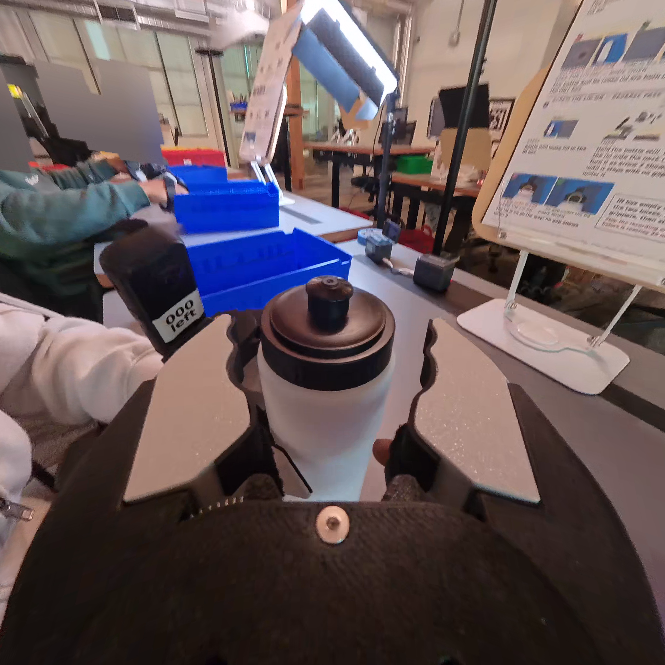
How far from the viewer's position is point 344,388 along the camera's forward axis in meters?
0.121

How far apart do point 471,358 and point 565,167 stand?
447mm

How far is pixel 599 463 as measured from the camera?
12.02 inches

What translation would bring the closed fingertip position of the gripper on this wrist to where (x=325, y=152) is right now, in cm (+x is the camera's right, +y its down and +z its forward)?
(-7.4, -183.1, 270.7)

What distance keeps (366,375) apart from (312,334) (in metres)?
0.030

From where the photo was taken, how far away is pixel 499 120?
2.287 m

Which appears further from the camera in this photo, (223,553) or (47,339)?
(47,339)

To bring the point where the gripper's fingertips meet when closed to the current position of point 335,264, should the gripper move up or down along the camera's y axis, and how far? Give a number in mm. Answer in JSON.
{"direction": "up", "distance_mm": 111}

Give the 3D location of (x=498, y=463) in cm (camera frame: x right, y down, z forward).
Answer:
(3.8, 3.0, 6.5)

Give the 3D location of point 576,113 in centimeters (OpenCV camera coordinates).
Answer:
(31.5, -28.3, 36.0)

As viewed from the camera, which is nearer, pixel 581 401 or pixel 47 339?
pixel 47 339

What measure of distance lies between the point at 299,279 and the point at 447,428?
0.413 m

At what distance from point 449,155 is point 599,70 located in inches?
70.33

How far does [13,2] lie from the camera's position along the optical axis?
4095 millimetres

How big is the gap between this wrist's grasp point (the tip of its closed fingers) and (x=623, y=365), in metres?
0.532

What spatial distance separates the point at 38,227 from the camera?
2.193 ft

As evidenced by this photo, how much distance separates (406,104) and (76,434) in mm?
6355

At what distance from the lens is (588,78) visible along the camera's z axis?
1.143 ft

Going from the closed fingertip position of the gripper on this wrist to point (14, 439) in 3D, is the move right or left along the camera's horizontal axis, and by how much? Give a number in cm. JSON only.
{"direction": "left", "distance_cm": 25.6}

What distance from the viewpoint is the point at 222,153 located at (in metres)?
1.678

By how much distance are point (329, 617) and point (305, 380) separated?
0.268ft

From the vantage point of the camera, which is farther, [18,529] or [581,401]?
[581,401]

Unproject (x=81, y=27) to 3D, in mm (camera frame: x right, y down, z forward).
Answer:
(-4009, -4878, 4458)

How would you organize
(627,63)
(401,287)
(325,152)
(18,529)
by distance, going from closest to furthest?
(18,529) < (627,63) < (401,287) < (325,152)

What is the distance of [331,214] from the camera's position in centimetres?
100.8

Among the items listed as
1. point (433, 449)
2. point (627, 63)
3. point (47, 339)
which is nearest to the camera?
point (433, 449)

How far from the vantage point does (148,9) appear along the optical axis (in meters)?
4.591
